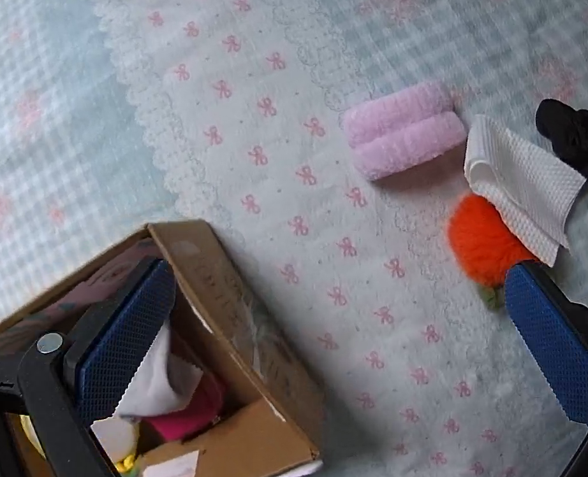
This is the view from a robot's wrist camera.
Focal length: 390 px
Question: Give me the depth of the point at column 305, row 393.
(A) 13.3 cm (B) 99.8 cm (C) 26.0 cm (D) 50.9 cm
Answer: C

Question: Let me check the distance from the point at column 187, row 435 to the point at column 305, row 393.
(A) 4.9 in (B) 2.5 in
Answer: A

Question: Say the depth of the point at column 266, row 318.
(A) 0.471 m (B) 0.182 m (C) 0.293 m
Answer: C

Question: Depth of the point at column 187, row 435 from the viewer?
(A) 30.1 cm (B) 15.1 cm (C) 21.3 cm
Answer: A

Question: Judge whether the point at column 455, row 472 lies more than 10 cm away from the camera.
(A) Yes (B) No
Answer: A

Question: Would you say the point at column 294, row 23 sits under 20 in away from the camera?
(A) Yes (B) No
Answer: A

